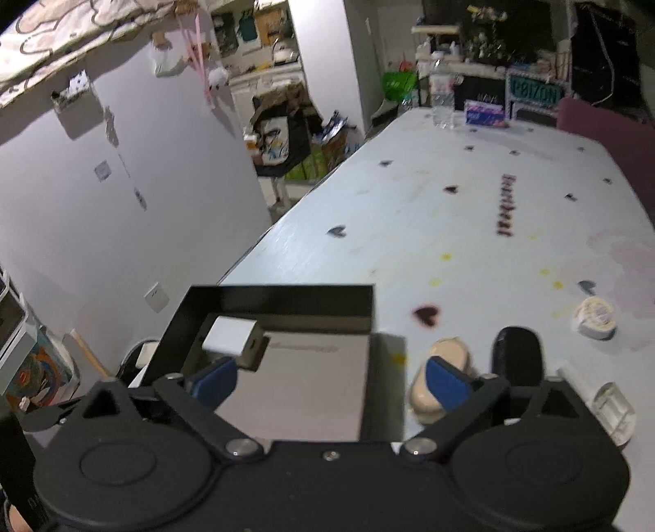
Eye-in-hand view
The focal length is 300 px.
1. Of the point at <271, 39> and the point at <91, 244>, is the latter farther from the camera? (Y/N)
N
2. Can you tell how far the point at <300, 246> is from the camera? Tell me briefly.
Looks like 43.7 centimeters.
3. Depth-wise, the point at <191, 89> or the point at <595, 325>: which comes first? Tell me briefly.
The point at <595, 325> is nearer.
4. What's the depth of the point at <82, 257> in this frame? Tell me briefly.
75.0 centimeters from the camera.
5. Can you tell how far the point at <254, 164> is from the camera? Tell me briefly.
It's roughly 143.3 centimeters from the lens.
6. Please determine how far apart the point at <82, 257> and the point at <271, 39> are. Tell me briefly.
About 248.7 centimeters, straight-line.
